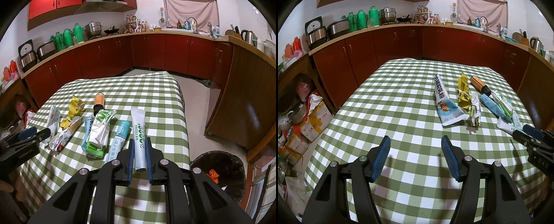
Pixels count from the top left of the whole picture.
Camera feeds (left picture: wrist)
[request] will need to grip the white-and-green tube near (139, 138), how wide is it
[reply] 1.3 cm
[request] Where along the depth axis is the dark bin near (222, 170), counting from the camera?
[reply] 22.1 cm
[request] What's the depth of the green-checked counter near (155, 107) in this frame?
[reply] 21.8 cm
[request] Tell me the distance from the viewpoint to the white-and-green wrapper near (102, 131).
[reply] 15.0 cm
